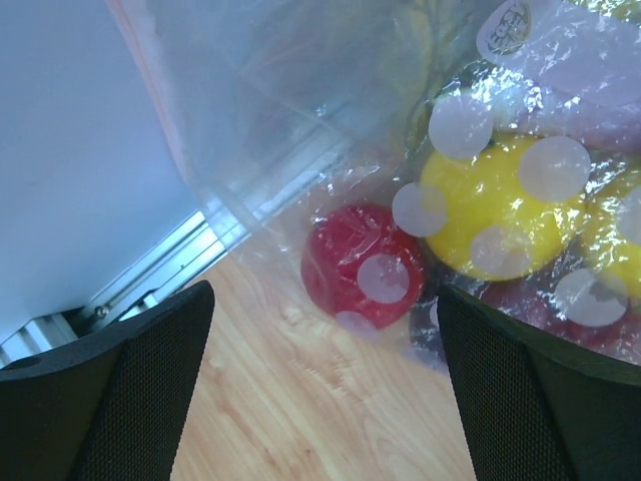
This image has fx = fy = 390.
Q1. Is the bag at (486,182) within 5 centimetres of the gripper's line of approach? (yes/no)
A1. no

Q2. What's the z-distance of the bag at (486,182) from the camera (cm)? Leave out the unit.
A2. 16.8

